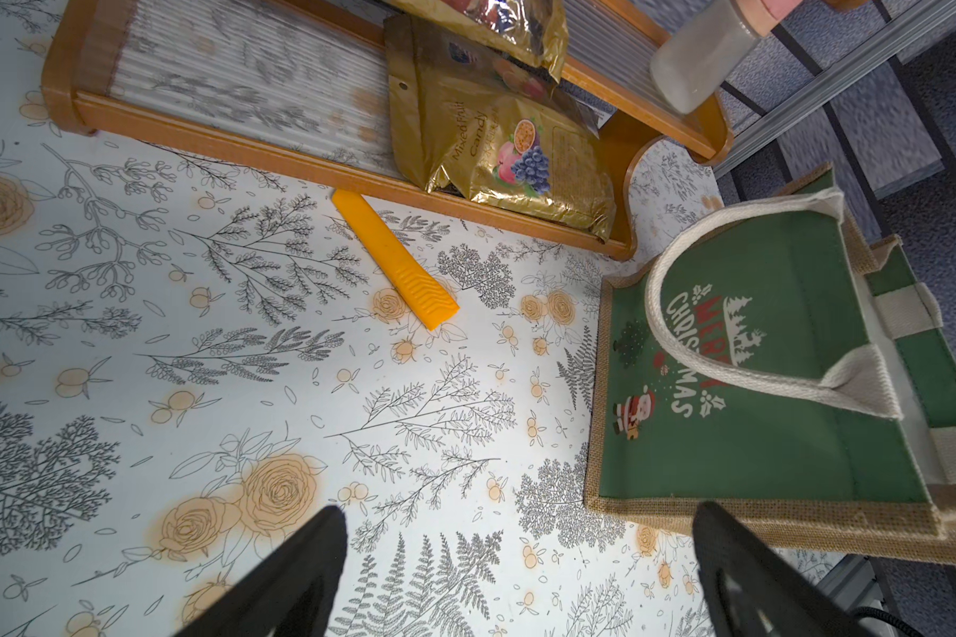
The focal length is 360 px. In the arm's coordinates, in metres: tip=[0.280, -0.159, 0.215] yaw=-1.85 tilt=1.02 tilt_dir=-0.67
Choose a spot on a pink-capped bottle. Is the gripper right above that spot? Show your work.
Pink-capped bottle: pixel (706, 49)
Where the gripper would land: (365, 505)
Gap right in the picture ~ 0.180 m
Gap up in the picture ~ 0.328 m
Picture right, in the arm's axes = (cos(yaw), sin(yaw)) = (cos(-1.85), sin(-1.85)) = (-0.276, -0.961)
Picture up, in the arm's axes = (-sin(yaw), cos(yaw)) = (0.961, -0.276)
Move = gap right * picture right + gap up * picture up = 0.180 * (-0.276, -0.961) + 0.328 * (0.961, -0.276) = (0.266, -0.264) m
Target = tip + move = (0.280, -0.159) + (0.266, -0.264) = (0.546, -0.423) m
Length of the move = sqrt(0.266**2 + (-0.264)**2) = 0.375 m
Lined up (within 0.02 m)? 0.375 >= 0.02, so no
